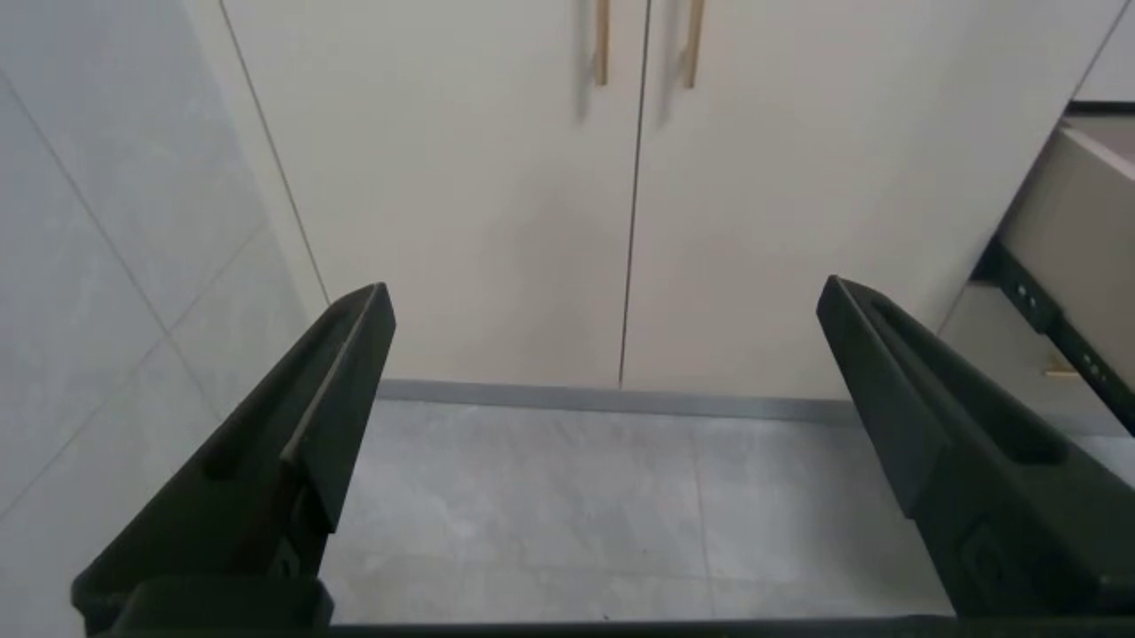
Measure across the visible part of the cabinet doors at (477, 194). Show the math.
Real span ~ 40.2 cm
Endpoints: (293, 194), (630, 194)
Span in pixels = 630 - 293 = 337 px
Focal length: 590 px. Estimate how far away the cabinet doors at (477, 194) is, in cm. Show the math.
Distance = focal length * real span / span in pixels = 590 * 40.2 / 337 = 70.4 cm
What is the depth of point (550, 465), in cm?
93.6
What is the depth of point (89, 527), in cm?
47.5
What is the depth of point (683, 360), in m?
0.85
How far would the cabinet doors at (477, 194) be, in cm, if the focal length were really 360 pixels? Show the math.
Distance = focal length * real span / span in pixels = 360 * 40.2 / 337 = 42.9 cm
